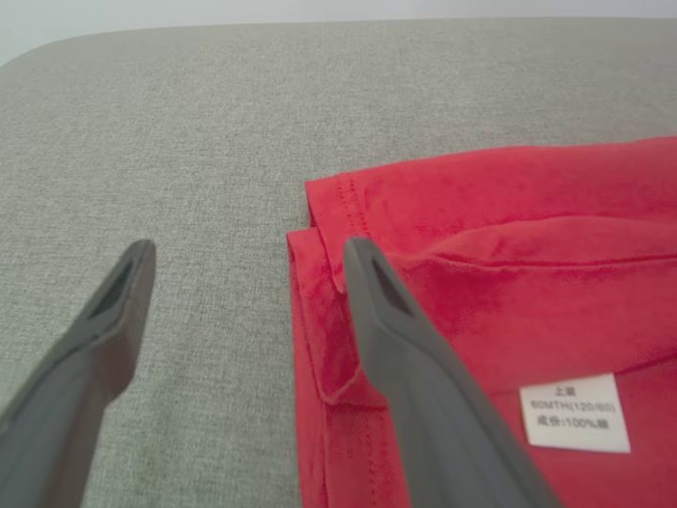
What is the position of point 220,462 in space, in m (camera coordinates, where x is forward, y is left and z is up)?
(0.138, 0.035, -0.063)

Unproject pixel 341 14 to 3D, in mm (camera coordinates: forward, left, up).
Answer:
(573, -5, 294)

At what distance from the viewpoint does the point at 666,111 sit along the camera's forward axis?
0.266m

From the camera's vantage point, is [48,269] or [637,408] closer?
[637,408]

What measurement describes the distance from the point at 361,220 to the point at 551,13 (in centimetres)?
53.7

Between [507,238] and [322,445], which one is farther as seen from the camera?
[507,238]

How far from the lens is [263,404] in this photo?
0.489 ft

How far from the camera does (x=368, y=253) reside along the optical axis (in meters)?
0.103

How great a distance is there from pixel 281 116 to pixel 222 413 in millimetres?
169

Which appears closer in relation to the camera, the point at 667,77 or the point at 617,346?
the point at 617,346

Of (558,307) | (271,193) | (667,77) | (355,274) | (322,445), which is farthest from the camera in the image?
(667,77)

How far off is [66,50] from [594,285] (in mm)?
423

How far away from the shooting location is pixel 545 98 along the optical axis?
0.271 meters

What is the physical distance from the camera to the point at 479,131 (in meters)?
0.245

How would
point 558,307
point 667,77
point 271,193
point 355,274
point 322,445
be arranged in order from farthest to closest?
point 667,77 → point 271,193 → point 558,307 → point 322,445 → point 355,274

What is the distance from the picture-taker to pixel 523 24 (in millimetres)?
368

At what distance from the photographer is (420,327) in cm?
8.6

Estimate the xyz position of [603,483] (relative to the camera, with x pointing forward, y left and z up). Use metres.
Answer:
(0.135, -0.068, -0.059)

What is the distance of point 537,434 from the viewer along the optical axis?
0.143 m

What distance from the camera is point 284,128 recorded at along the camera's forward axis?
248mm

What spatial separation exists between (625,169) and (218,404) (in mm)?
171

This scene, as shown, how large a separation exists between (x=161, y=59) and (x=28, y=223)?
0.189m

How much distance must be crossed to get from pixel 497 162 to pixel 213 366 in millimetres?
132
